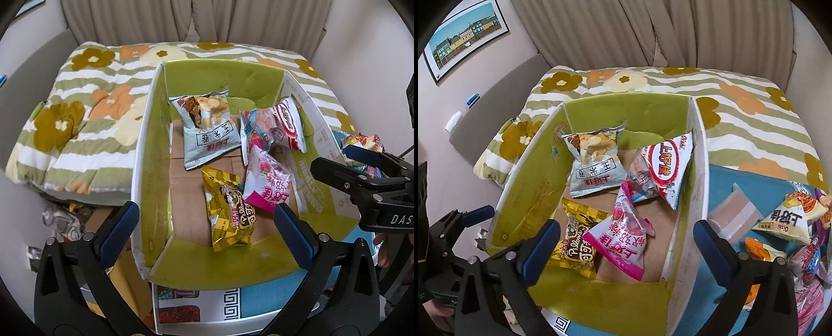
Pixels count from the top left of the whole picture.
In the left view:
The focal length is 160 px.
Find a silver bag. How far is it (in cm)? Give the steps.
Pixel: (209, 129)
Opposite edges: (199, 95), (213, 158)
Size in pixels = √((213 − 199)² + (158 − 95)²) = 65 px
Actual size ≈ 11.0 cm
Distance = focal length × actual size / size in pixels = 160 × 11.0 / 65 = 27.1 cm
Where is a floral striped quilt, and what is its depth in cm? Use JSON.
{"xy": [78, 129], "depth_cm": 52.5}
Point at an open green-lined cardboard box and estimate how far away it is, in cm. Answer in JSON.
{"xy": [153, 145], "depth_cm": 18.6}
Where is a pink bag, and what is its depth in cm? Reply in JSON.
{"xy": [266, 186], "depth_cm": 21.5}
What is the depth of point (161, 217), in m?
0.189
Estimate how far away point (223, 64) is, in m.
0.258
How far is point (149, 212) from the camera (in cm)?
14.7
